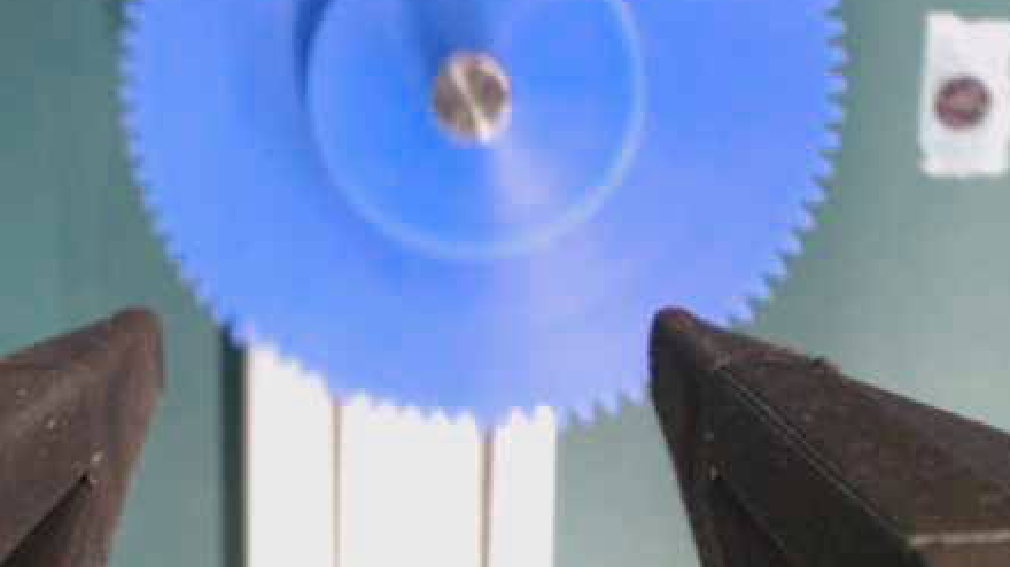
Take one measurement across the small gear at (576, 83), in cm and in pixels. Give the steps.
Actual span ≈ 12.0 cm
Endpoints: (125, 83), (841, 83)
Span in the image = 841 - 125 = 716 px
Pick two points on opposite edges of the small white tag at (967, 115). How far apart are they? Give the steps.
Actual span ≈ 3.0 cm
Endpoints: (966, 176), (971, 22)
Span in the image = sqrt((971 - 966)^2 + (176 - 22)^2) = 154 px
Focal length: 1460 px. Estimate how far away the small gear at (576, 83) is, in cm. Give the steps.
Depth = focal length * actual span / span in the image = 1460 * 12.0 / 716 = 24.5 cm
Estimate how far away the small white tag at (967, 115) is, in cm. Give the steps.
Depth = focal length * actual span / span in the image = 1460 * 3.0 / 154 = 28.4 cm
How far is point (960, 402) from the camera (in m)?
0.302
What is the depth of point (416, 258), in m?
0.251
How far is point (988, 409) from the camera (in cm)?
30.2
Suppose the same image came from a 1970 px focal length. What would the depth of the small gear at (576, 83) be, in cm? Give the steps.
Depth = focal length * actual span / span in the image = 1970 * 12.0 / 716 = 33.0 cm
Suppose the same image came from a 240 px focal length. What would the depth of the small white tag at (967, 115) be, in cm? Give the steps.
Depth = focal length * actual span / span in the image = 240 * 3.0 / 154 = 4.7 cm
